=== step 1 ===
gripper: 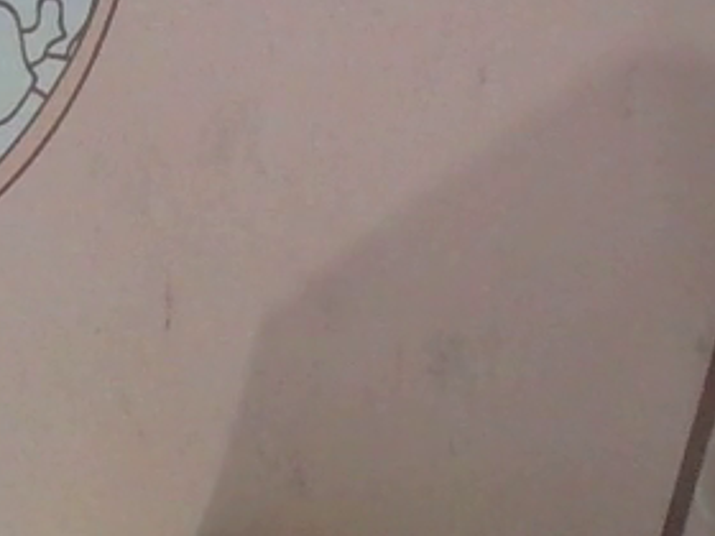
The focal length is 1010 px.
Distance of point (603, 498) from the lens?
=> 7.2 cm
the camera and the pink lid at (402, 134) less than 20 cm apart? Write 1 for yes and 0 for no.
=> 1
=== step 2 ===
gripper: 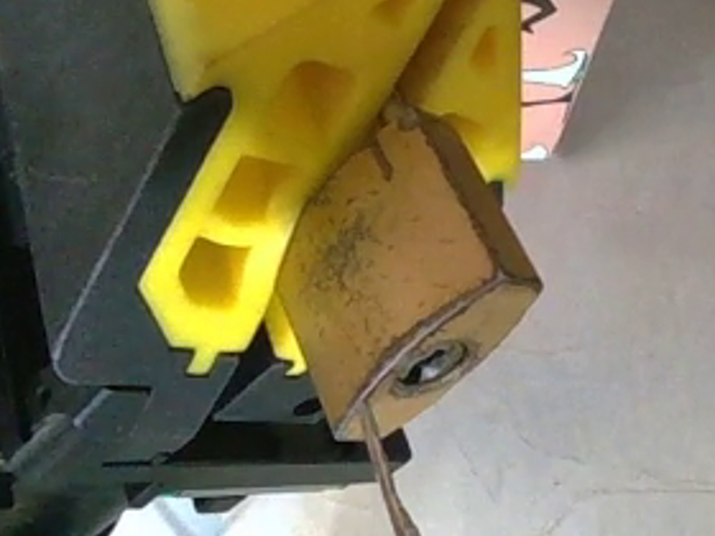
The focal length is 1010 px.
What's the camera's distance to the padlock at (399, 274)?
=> 10.9 cm
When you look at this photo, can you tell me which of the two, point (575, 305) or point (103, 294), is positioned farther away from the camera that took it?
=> Point (575, 305)
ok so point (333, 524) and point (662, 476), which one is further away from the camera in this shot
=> Point (333, 524)
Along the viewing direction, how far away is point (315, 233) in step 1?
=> 8.4 cm
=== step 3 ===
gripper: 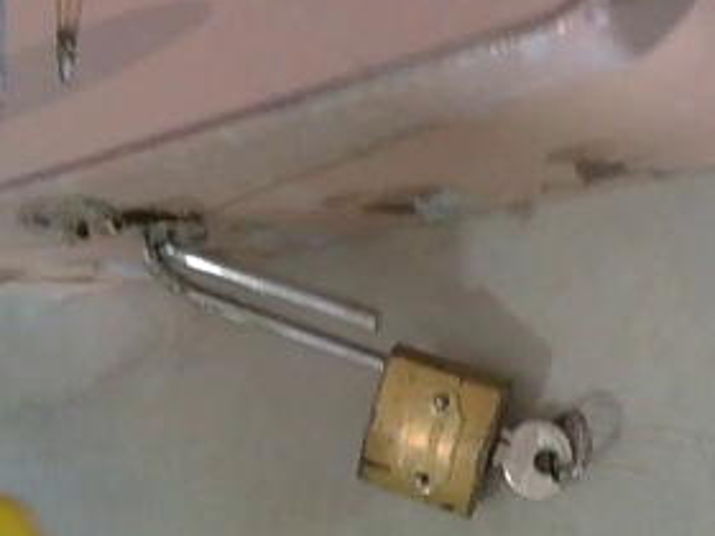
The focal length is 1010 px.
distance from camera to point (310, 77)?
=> 14.0 cm
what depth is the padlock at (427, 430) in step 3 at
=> 20.7 cm
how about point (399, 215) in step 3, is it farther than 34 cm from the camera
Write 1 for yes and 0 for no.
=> 0
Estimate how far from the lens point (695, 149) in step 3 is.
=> 17.6 cm
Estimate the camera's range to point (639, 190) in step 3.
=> 19.8 cm
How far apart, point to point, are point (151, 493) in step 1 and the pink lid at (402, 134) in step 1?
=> 4.1 cm
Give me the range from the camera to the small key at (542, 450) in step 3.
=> 20.4 cm
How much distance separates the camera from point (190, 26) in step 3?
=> 15.8 cm
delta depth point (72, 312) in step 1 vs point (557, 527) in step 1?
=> 2.4 cm
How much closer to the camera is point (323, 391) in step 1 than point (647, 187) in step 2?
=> 12.9 cm
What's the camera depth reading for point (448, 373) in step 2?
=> 11.4 cm
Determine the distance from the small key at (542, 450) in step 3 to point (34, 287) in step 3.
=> 18.8 cm
